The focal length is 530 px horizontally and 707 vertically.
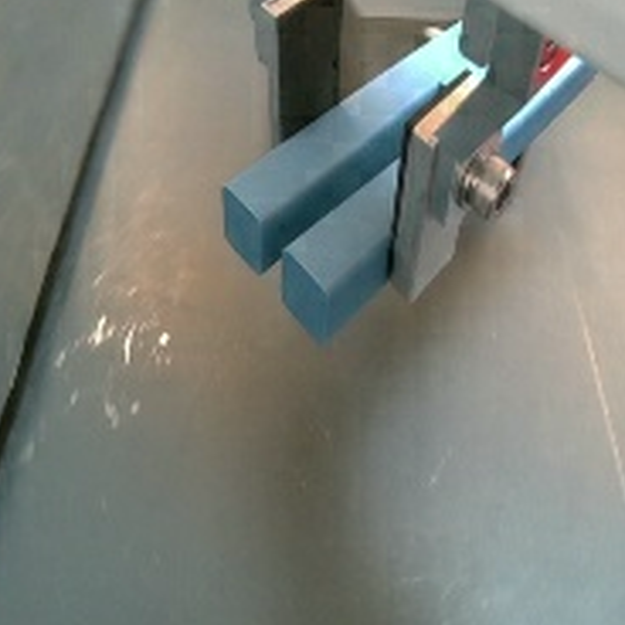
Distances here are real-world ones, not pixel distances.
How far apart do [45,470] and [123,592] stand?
0.171 feet

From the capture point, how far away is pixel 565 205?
0.28 meters

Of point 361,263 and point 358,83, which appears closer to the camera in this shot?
point 361,263

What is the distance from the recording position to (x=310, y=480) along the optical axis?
21.0 centimetres

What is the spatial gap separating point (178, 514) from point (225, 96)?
193 millimetres

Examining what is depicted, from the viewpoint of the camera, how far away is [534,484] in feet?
0.69

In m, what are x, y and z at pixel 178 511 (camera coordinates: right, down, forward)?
(-0.051, 0.057, 0.205)

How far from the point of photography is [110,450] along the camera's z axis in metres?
0.22

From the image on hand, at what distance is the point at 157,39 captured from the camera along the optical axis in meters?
0.35

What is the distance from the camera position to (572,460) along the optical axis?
21.3cm

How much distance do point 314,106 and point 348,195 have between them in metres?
0.02

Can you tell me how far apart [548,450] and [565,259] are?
83 mm

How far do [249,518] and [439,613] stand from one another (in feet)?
0.24

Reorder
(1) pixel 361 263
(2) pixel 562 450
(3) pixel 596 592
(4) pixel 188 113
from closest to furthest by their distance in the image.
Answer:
1. (1) pixel 361 263
2. (3) pixel 596 592
3. (2) pixel 562 450
4. (4) pixel 188 113

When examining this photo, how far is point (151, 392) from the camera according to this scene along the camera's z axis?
22.9 cm

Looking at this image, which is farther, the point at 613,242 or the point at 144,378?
the point at 613,242

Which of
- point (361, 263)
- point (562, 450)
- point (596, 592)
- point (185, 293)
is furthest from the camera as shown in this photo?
point (185, 293)

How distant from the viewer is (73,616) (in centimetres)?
18.8

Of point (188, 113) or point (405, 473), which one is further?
point (188, 113)

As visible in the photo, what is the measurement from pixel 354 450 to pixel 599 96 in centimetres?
23.7

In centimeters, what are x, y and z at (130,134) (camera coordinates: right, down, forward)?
(-10.4, -7.6, 30.4)

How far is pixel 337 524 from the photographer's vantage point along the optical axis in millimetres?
202

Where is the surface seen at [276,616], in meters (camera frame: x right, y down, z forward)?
(-0.013, 0.080, 0.187)
